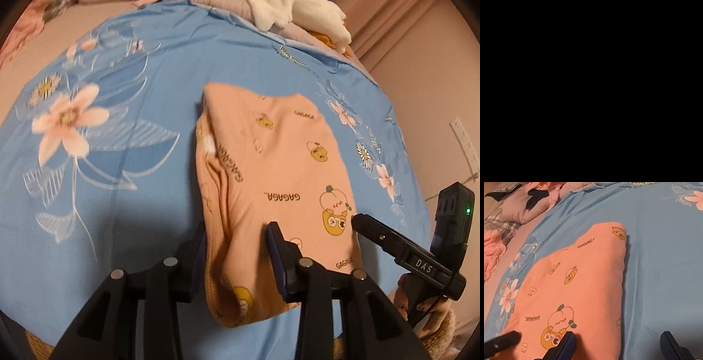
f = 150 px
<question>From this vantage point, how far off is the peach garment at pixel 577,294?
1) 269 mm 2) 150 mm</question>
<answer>2) 150 mm</answer>
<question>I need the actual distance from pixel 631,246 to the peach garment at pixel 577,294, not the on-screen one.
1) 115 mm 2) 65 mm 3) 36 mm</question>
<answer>1) 115 mm</answer>
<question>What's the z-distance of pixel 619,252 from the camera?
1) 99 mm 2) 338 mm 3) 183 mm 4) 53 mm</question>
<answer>3) 183 mm</answer>
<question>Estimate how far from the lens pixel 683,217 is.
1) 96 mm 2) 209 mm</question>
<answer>2) 209 mm</answer>
